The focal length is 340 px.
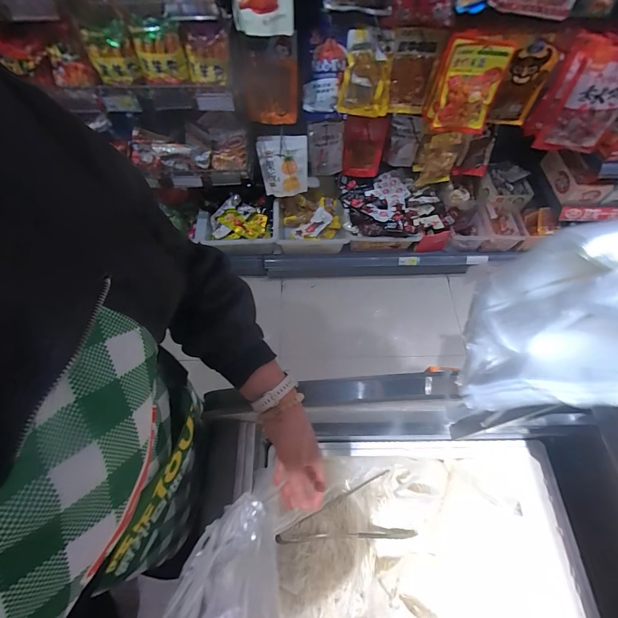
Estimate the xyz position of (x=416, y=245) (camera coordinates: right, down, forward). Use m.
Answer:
(0.455, -0.269, 1.418)

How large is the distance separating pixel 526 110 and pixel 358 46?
58.1 cm

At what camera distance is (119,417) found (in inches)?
9.59

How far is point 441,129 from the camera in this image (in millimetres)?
1143

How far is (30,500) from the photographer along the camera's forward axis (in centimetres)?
18.9

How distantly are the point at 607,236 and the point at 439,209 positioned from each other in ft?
4.19

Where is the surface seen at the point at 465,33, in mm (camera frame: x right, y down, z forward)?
(421, -740, 902)

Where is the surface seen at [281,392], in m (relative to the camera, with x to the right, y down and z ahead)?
(-0.035, 0.107, 0.430)

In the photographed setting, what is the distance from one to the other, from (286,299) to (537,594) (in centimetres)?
126.3

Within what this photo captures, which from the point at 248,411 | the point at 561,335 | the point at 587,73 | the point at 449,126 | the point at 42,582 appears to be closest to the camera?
the point at 42,582

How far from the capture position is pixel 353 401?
0.52 m

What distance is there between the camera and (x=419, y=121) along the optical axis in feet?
4.13

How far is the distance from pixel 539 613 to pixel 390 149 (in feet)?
4.61

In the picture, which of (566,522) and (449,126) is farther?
(449,126)

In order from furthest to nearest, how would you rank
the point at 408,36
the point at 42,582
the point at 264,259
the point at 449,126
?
the point at 264,259
the point at 449,126
the point at 408,36
the point at 42,582

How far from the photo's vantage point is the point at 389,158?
55.13 inches

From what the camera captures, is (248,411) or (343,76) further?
(343,76)

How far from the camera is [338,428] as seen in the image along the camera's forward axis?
0.66 meters

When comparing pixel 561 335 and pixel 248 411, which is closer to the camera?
pixel 561 335

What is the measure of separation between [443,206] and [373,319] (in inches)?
22.01

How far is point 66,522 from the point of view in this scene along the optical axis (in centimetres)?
20.9

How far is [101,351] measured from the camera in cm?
23.6

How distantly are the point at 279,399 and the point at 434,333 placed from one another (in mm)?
1165
